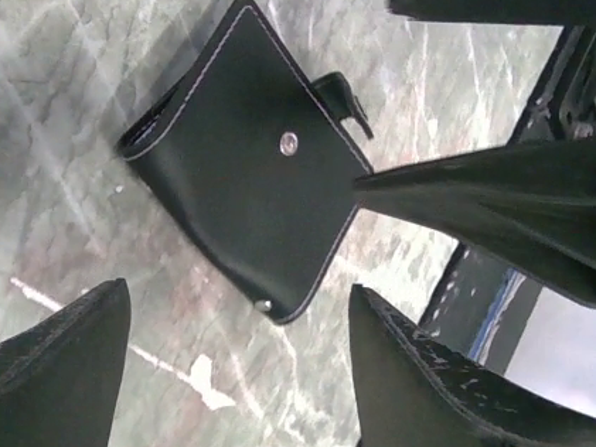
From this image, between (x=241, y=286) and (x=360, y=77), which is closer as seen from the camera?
(x=241, y=286)

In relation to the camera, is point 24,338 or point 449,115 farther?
point 449,115

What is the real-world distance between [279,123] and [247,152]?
0.063ft

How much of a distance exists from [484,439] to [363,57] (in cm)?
23.8

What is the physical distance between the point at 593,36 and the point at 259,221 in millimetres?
319

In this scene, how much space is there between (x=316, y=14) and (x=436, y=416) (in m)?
0.208

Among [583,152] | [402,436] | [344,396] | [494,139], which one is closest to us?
[402,436]

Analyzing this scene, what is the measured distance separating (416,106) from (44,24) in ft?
0.634

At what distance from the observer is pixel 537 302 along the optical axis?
46.0 centimetres

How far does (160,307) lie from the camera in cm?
22.3

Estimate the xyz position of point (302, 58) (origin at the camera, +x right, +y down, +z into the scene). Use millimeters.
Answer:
(1, -67, 250)

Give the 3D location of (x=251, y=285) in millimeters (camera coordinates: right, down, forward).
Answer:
(-18, 24, 234)

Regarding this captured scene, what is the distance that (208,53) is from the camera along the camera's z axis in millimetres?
199

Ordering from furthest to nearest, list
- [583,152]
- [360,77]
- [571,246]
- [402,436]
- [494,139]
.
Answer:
[494,139]
[360,77]
[571,246]
[583,152]
[402,436]

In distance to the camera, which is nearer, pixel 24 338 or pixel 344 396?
pixel 24 338

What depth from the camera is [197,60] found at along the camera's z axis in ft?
0.652

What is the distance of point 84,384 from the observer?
4.21 inches

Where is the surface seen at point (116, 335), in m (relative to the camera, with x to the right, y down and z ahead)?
(-0.040, 0.025, 0.131)

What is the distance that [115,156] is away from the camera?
0.652 feet

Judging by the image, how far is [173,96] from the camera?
0.633ft

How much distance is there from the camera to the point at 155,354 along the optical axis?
0.741 feet

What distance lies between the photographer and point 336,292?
0.296 metres

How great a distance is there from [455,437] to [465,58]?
0.989ft
